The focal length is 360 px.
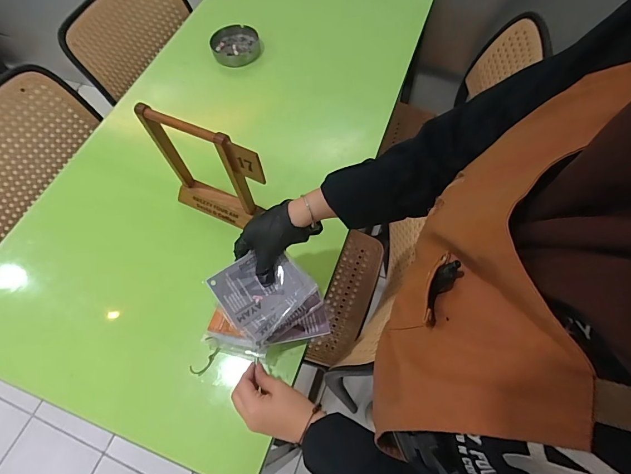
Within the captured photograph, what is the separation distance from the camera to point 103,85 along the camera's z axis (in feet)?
3.187

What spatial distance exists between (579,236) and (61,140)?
43.82 inches

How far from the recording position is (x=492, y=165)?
0.998 feet

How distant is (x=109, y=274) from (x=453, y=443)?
2.092 ft

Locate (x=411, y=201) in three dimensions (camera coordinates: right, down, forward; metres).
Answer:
(0.122, -0.045, 0.459)

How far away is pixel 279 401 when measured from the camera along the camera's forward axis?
0.445 meters

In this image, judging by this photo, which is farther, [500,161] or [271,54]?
[271,54]

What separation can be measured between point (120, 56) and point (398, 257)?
943 millimetres

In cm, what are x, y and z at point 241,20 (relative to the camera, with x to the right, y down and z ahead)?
(-18.0, -52.8, 88.7)

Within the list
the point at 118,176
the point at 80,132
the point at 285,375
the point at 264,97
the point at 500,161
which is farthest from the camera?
the point at 264,97

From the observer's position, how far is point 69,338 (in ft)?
1.956

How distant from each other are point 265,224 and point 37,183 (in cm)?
77.6

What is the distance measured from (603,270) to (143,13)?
125.5 centimetres

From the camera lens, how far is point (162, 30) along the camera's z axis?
1.095 meters

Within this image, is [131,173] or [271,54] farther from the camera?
[271,54]

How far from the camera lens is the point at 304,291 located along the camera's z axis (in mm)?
501

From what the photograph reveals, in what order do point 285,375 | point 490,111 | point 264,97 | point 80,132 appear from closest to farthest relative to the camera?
point 490,111, point 285,375, point 80,132, point 264,97

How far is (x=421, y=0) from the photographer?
1019 mm

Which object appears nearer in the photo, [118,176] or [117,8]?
[118,176]

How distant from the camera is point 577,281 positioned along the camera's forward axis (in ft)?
0.553

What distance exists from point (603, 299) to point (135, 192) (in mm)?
749

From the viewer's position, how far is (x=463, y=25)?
1030mm

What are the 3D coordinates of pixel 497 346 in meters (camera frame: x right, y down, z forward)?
(0.114, 0.069, 0.227)
